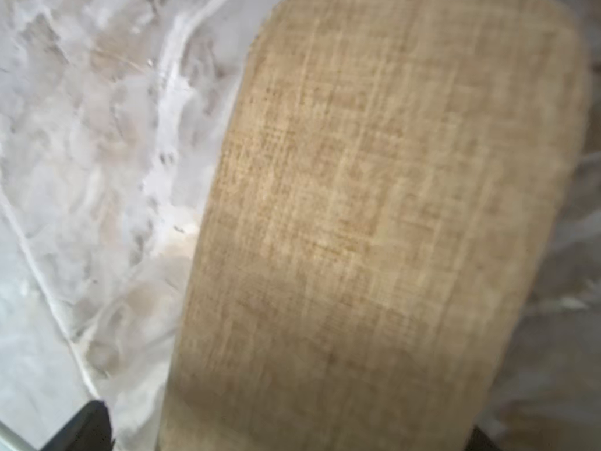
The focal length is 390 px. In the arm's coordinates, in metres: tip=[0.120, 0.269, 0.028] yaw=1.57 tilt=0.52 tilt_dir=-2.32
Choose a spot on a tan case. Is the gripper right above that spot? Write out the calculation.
Tan case: pixel (382, 212)
Going straight down, the gripper lands at: (292, 384)
Offset right in the image ~ 0.026 m
Offset up in the image ~ 0.051 m
Image right, in the arm's axes = (cos(yaw), sin(yaw)) = (cos(1.57), sin(1.57)) = (0.001, 1.000)
Image up, in the arm's axes = (-sin(yaw), cos(yaw)) = (-1.000, 0.001)
Move = offset right * image right + offset up * image up = 0.026 * (0.001, 1.000) + 0.051 * (-1.000, 0.001) = (-0.051, 0.026) m
New position = tip + move = (0.120, 0.269) + (-0.051, 0.026) = (0.069, 0.295) m
Length of the move = sqrt((-0.051)**2 + 0.026**2) = 0.057 m
Lined up (within 0.02 m)? 0.057 >= 0.02, so no
